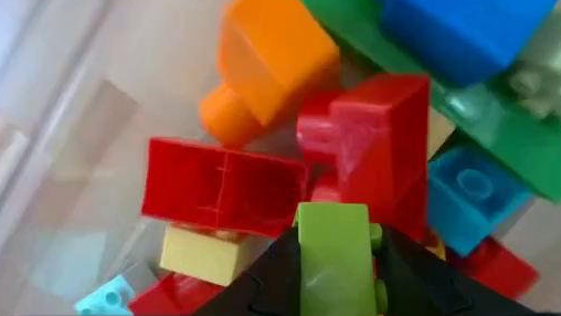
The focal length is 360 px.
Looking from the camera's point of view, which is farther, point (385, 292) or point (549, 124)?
point (549, 124)

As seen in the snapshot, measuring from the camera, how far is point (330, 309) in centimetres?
8.3

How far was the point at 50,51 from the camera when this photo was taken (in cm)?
19.4

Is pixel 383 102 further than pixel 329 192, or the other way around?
pixel 329 192

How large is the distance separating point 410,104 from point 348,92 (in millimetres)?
20

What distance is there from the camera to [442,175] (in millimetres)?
126

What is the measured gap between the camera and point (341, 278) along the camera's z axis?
0.086 m

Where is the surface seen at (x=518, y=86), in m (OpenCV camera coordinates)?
(0.079, -0.024, 0.114)

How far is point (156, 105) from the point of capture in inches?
7.32

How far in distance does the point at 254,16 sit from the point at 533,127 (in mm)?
102

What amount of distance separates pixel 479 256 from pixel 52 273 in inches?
8.67

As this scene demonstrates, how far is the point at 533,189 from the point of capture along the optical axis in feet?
0.396

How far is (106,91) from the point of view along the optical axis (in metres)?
0.190

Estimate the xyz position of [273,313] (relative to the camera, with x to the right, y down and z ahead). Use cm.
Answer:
(-0.1, 2.6, 5.9)

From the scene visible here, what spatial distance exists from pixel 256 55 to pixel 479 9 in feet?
0.207

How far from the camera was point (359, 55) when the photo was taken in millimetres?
129
